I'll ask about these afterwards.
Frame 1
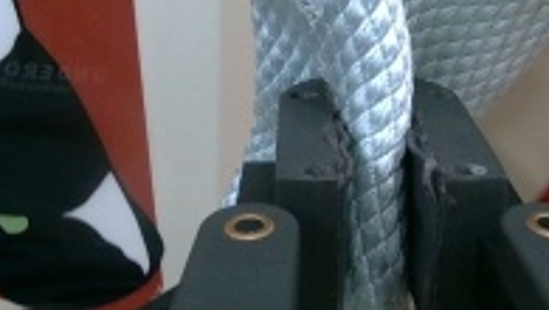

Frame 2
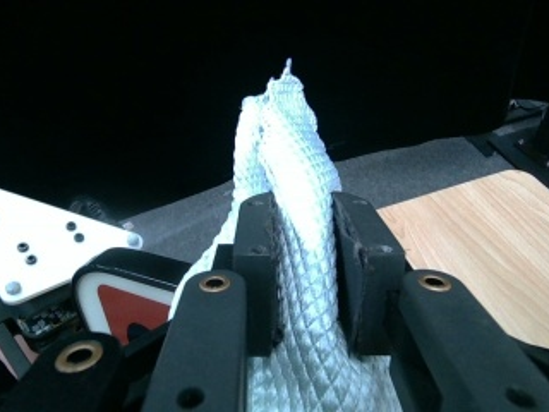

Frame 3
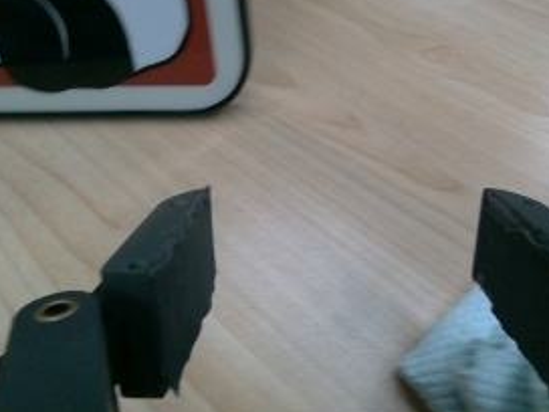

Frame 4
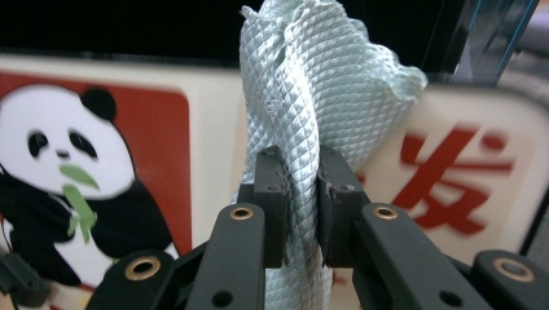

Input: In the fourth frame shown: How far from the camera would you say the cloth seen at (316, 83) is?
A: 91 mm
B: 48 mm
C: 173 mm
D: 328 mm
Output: A
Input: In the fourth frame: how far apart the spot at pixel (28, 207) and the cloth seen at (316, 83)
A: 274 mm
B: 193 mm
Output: B
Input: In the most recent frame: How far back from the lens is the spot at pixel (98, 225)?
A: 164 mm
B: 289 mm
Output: A
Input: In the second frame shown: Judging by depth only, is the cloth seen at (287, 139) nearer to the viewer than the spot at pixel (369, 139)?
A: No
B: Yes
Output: B
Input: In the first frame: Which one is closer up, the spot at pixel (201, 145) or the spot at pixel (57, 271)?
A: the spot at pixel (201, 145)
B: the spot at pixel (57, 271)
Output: A
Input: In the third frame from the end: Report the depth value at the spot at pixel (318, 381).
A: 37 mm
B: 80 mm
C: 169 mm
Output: B
